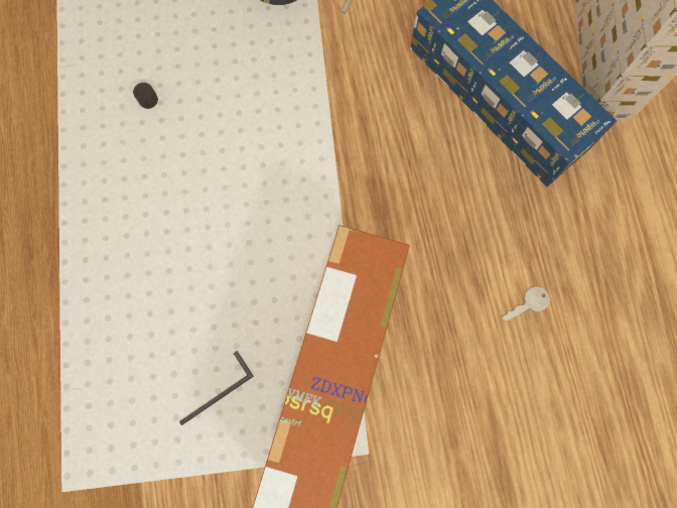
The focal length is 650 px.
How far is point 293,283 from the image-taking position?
2.155ft

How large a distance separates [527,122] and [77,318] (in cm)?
48.3

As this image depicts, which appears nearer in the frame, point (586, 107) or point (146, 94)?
point (586, 107)

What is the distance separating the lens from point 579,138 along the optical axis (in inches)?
24.27

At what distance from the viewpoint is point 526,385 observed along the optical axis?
63.2cm

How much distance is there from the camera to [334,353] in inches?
18.67

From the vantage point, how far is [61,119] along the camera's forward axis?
0.700 metres

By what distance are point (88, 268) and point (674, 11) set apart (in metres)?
0.582

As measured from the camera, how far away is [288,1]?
2.362 feet

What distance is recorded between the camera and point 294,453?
1.504 ft

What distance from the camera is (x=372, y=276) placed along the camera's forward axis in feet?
1.598

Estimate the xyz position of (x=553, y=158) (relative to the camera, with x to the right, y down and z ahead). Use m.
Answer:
(0.212, -0.094, 0.628)

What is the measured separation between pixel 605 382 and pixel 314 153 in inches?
14.86

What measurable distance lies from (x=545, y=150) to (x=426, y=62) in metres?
0.172

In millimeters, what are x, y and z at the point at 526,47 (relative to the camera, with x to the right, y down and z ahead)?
(188, -206, 639)

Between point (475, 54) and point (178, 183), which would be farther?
point (178, 183)
